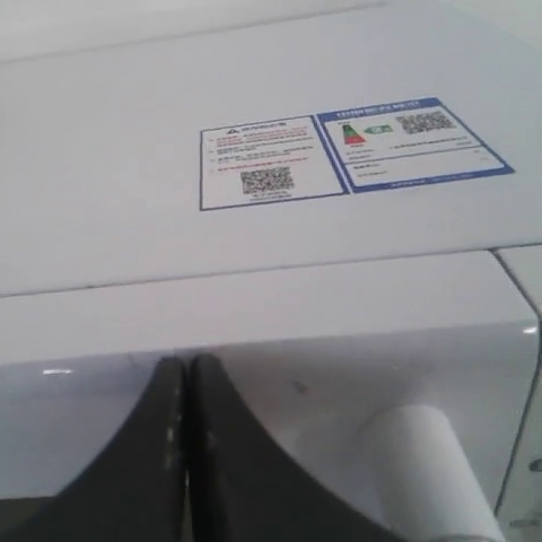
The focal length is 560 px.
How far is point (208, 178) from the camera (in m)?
0.187
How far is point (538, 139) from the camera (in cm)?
17.5
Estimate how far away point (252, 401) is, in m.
0.127
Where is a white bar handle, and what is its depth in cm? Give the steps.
Pixel: (418, 453)
Opposite edges: (380, 506), (470, 464)
Size in the image = sqrt((470 - 380)**2 + (506 - 464)**2) = 99 px
Physical size ~ 2.0 cm
Depth = focal length * physical size / size in the image = 560 * 2.0 / 99 = 11.3 cm
